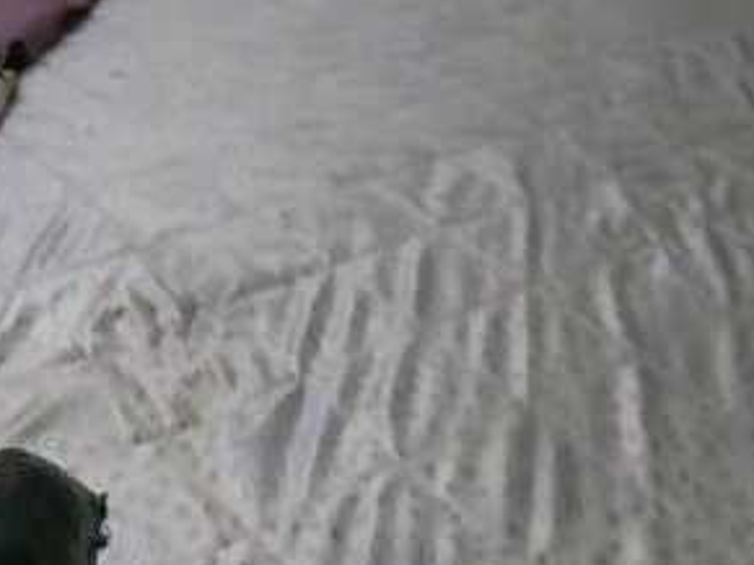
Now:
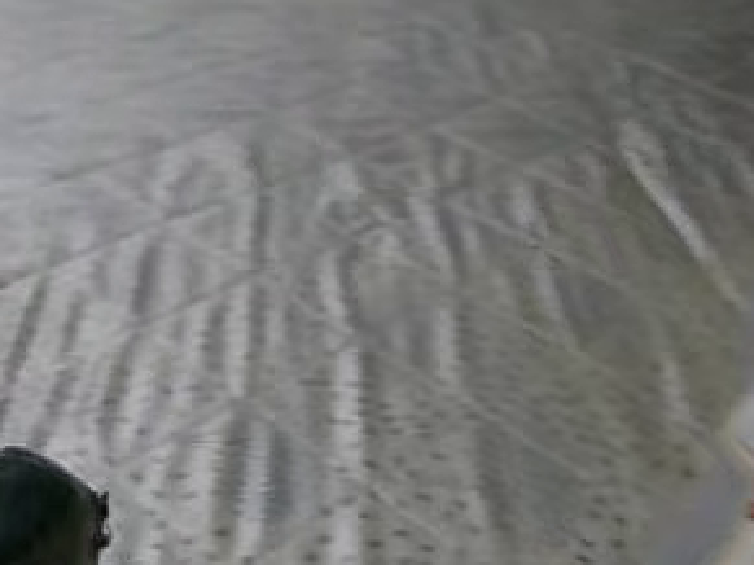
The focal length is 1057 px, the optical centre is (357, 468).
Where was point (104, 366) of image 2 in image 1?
[392, 362]
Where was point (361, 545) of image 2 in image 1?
[652, 555]
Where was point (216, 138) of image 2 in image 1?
[484, 153]
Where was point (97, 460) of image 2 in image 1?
[390, 450]
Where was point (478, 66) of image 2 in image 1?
[741, 93]
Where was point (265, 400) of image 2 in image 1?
[549, 406]
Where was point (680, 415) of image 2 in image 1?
out of view
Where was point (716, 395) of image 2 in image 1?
out of view
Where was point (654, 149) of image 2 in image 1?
out of view
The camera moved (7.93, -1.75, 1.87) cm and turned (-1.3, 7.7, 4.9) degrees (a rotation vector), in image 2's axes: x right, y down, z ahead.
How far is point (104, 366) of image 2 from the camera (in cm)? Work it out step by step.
Same point in image 1: (392, 362)
Lens distortion: small
With the camera's turn undone = (392, 362) rotated by (1.3, -7.7, -4.9) degrees = (239, 341)
Parallax in x = 239 - 104 = 135 px
Pixels from centre = 239 - 357 = -118 px
Depth = (focal length * move right - pixels from centre * move ahead) / parallax = (1057 * 7.93 - (-118) * 1.87) / 135 = (8382.01 - (-220.66)) / 135 = 8602.67 / 135 = 63.7 cm
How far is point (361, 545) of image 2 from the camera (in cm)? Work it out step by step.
Same point in image 1: (652, 555)
Lens distortion: small
With the camera's turn undone = (652, 555) rotated by (1.3, -7.7, -4.9) degrees = (509, 510)
Parallax in x = 509 - 361 = 148 px
Pixels from centre = 509 - 357 = 152 px
Depth = (focal length * move right - pixels from centre * move ahead) / parallax = (1057 * 7.93 - 152 * 1.87) / 148 = (8382.01 - 284.24) / 148 = 8097.77 / 148 = 54.7 cm
